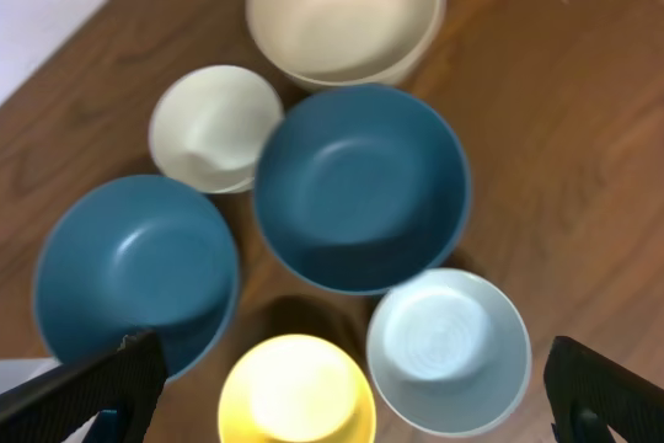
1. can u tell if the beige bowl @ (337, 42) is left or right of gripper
left
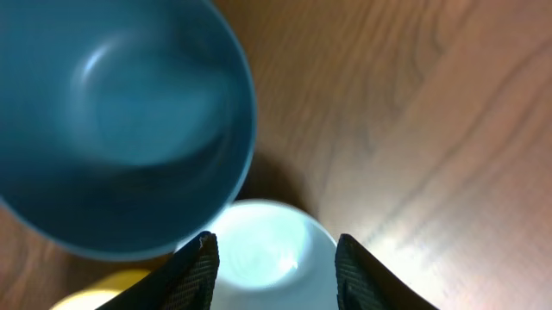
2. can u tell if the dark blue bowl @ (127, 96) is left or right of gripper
left
